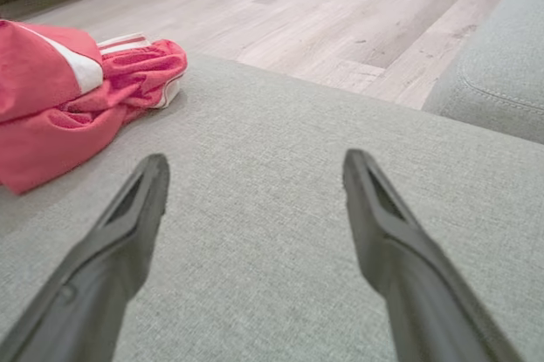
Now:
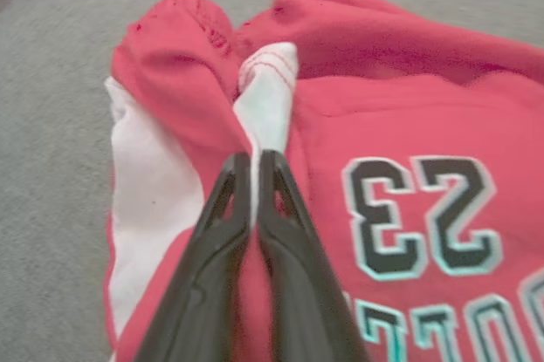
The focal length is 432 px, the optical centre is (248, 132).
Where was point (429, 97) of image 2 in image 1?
out of view
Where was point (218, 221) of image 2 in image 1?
on the gripper
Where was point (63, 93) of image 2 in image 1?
hidden
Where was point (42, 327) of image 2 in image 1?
out of view
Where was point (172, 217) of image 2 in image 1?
out of view
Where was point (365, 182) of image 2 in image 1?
out of view
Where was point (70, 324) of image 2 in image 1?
out of view
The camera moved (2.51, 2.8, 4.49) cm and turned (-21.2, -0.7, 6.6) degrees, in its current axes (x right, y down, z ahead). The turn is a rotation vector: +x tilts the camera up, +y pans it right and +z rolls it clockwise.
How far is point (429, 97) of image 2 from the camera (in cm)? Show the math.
Match in image 1: out of view, so can't triangulate
Depth by eye ≈ 14.5 cm
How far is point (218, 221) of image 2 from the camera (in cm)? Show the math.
Match in image 1: it moves with the camera, so can't triangulate
Depth by eye ≈ 8.7 cm
